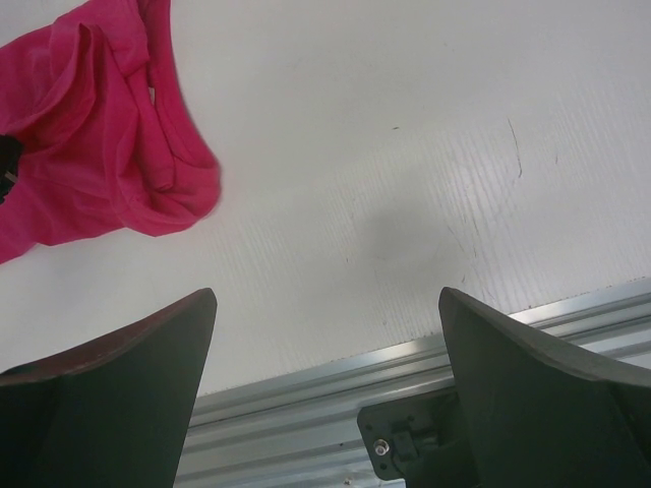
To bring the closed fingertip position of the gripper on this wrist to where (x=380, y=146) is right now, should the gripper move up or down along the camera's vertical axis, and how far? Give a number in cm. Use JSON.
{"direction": "up", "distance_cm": 10.2}

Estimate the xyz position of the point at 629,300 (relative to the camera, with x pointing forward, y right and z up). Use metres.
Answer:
(0.323, 0.243, -0.047)

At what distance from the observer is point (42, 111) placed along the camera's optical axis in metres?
0.38

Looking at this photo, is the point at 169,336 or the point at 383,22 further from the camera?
the point at 383,22

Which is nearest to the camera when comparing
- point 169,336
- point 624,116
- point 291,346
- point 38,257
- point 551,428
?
point 551,428

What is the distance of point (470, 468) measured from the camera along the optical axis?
0.743 ft

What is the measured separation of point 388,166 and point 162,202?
211mm

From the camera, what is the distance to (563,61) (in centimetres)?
31.3

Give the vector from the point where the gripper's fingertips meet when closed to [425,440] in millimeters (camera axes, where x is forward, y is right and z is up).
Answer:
(112, 64, -113)

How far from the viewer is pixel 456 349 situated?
0.428ft

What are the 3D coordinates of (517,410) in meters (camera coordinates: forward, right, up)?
(0.089, 0.042, -0.037)

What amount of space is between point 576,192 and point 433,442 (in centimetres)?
22.3

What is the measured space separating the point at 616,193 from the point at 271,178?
0.29m

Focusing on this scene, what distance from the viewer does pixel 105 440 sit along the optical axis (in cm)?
7.8

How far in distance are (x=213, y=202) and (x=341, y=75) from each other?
0.542 ft

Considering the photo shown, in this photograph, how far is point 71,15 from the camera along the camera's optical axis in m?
0.39

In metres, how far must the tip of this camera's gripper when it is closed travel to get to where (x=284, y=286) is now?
0.24

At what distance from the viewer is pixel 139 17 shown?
1.176ft

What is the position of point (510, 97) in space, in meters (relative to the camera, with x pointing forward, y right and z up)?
(0.323, 0.145, 0.118)

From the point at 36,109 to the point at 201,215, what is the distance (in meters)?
0.21

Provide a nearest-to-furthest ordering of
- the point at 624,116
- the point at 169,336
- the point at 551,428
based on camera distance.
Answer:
the point at 551,428
the point at 169,336
the point at 624,116

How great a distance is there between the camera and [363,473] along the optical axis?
0.38 meters

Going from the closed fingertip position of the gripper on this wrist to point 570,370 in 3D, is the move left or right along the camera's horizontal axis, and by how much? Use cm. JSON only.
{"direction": "right", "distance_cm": 4.4}

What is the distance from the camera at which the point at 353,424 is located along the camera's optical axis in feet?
1.25

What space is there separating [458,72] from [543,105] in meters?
0.07

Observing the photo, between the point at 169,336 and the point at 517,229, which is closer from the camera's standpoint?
the point at 169,336

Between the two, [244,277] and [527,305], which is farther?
[244,277]
